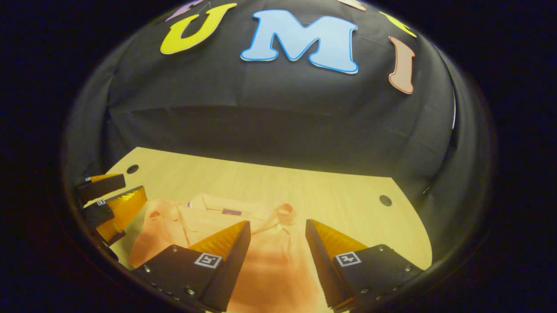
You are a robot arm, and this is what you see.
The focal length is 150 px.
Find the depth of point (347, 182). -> About 0.412m.
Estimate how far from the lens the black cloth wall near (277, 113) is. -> About 0.378m.
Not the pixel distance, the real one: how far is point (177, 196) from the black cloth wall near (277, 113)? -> About 0.358m.
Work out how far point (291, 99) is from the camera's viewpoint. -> About 0.360m.
